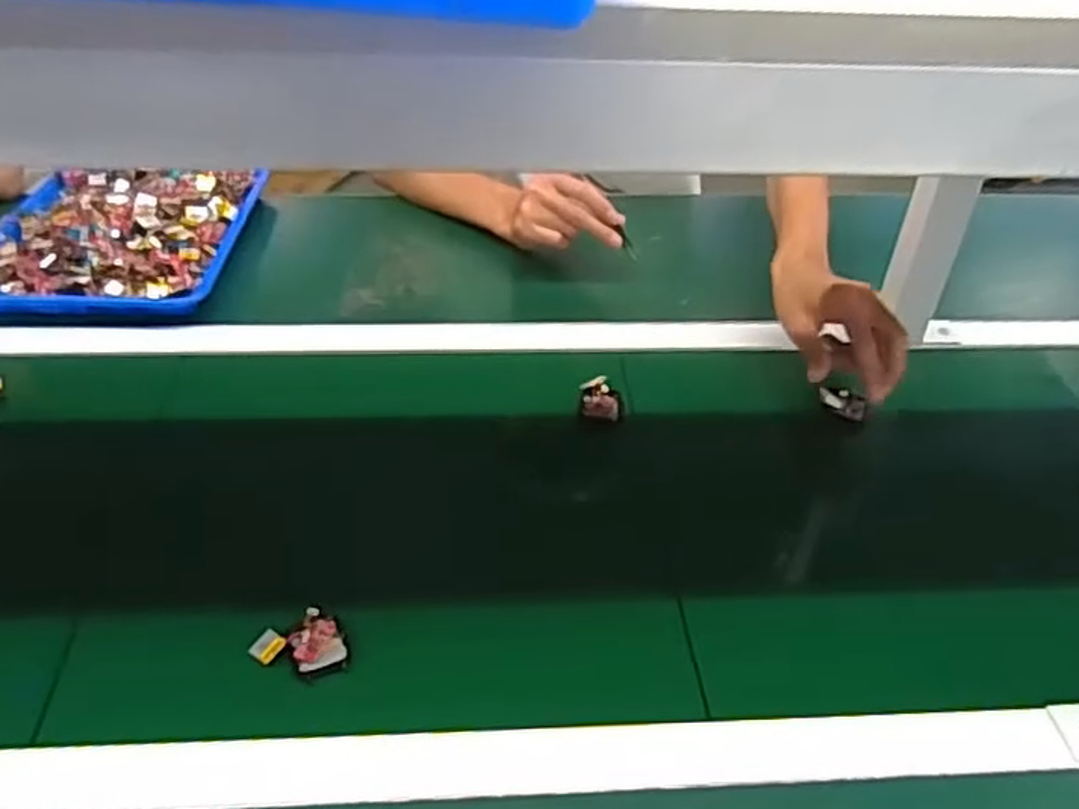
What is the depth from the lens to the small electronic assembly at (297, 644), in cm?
57.8
